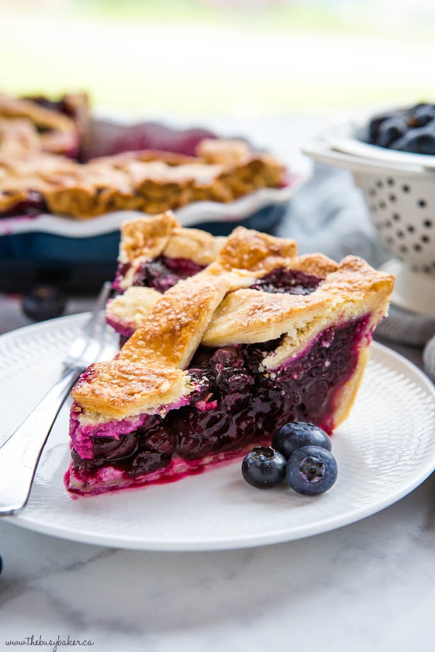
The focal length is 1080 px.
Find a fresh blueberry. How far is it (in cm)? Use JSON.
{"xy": [299, 437], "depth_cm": 31.5}
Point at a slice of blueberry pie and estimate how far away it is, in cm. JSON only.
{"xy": [222, 358], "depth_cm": 32.5}
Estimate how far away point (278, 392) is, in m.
0.337
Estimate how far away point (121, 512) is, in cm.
29.9
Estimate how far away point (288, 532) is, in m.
0.281
